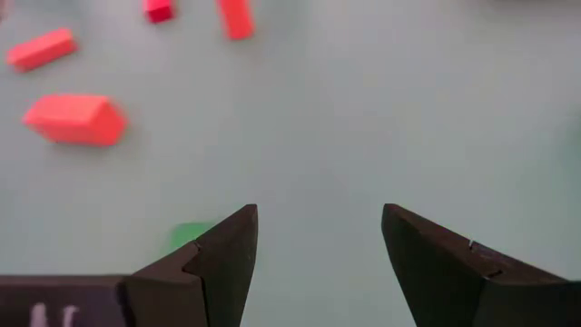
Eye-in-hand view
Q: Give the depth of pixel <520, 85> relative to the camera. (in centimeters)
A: 23.2 cm
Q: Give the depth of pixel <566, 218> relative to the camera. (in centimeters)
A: 17.2 cm
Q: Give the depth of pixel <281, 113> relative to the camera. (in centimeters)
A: 24.0 cm
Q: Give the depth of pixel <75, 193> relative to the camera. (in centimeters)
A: 21.5 cm
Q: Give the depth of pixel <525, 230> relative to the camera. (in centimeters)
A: 17.1 cm
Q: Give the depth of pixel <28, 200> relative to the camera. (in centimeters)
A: 21.5 cm
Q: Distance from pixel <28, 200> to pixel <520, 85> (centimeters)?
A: 38.7 cm
